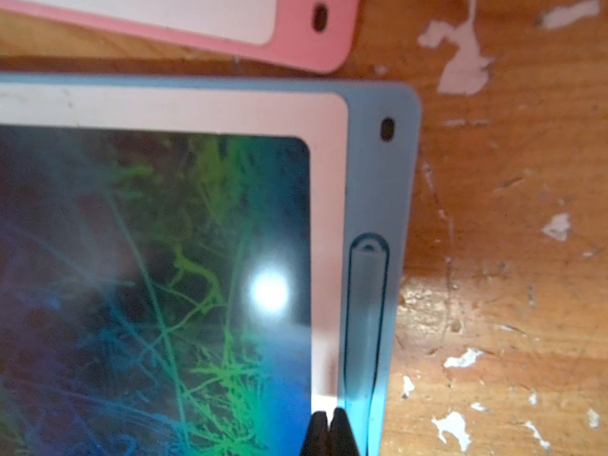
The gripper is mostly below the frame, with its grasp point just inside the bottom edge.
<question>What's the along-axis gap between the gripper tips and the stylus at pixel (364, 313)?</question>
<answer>1.1 cm</answer>
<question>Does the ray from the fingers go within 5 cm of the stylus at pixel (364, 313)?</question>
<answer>yes</answer>
